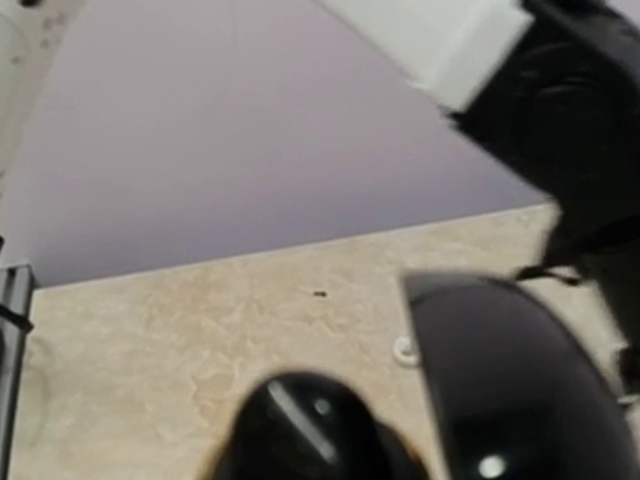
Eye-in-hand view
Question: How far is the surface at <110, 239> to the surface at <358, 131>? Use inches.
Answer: 9.3 in.

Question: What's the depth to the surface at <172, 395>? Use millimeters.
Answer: 616 mm.

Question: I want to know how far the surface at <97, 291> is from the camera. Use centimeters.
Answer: 75.4 cm.

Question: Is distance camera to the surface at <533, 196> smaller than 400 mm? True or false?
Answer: False.

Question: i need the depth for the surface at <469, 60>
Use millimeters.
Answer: 327 mm.

